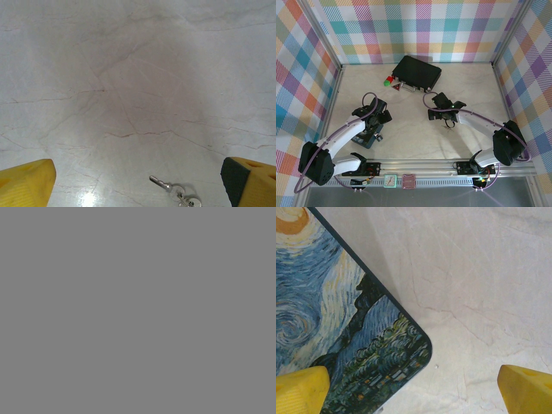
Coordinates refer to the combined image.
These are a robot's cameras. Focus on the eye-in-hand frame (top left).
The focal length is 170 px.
Question: What's the distance from the claw tips to the key at (165, 184) (inches)? No need to be exact.
Answer: Right now, the key at (165, 184) is 4 in from the gripper tips.

